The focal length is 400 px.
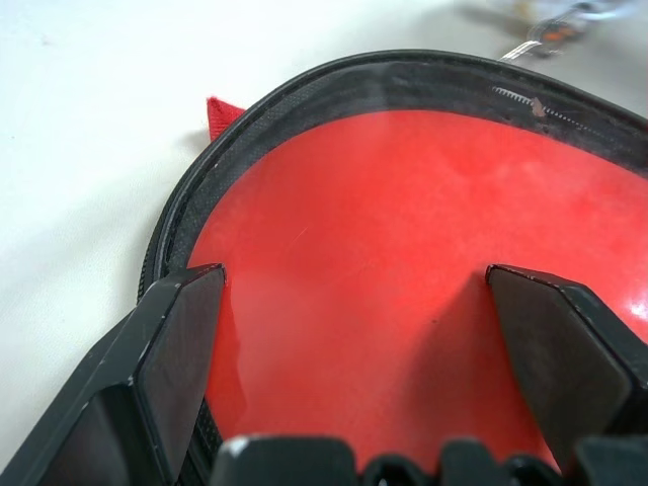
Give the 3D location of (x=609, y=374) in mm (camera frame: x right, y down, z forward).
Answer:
(44, 20, 61)

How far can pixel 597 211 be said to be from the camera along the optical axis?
124mm

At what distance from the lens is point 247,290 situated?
101 millimetres

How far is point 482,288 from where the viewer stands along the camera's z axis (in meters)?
0.105

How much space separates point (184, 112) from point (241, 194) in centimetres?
6.7

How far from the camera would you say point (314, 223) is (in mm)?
113

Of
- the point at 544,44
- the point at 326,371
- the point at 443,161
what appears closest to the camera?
the point at 326,371

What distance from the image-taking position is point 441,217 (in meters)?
0.117

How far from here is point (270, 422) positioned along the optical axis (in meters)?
0.087

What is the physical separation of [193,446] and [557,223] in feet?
0.380

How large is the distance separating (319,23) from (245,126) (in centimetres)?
10.9

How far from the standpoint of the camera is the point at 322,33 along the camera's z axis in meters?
0.193

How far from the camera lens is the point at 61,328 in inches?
4.25

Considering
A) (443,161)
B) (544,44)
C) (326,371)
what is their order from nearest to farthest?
(326,371) < (443,161) < (544,44)

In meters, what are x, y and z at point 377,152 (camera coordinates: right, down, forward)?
(0.017, -0.030, 0.130)

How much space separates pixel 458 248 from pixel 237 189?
0.212 ft

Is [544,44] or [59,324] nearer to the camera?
[59,324]

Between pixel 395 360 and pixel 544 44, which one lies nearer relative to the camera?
pixel 395 360

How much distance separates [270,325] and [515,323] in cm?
5.7

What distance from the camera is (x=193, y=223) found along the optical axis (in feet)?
0.349

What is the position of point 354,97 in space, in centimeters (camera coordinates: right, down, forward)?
(1.1, -5.1, 13.9)

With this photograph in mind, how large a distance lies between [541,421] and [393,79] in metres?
0.117
